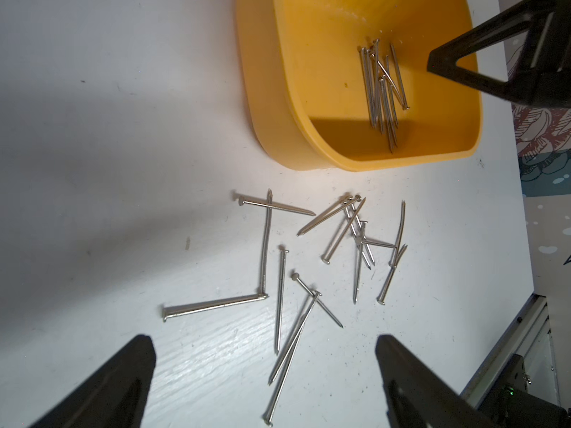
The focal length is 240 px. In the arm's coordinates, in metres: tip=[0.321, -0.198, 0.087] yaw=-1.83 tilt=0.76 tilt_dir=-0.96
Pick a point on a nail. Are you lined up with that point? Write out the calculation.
Nail: at (174, 311)
Where the gripper would land if it went straight down: (208, 299)
Error right in the picture ≈ -0.021 m
Error up in the picture ≈ -0.003 m
Picture right, in the arm's axes = (cos(yaw), sin(yaw)) = (cos(-1.83), sin(-1.83)) = (-0.256, -0.967)
Picture up, in the arm's axes = (-sin(yaw), cos(yaw)) = (0.967, -0.256)
Move = error right × picture right + error up × picture up = -0.021 × (-0.256, -0.967) + (-0.003) × (0.967, -0.256) = (0.002, 0.021) m
New position = tip + move = (0.321, -0.198) + (0.002, 0.021) = (0.323, -0.177) m
Distance to move = √(0.002² + 0.021²) = 0.021 m
Lined up (within 0.02 m)? 0.021 ≥ 0.02, so no
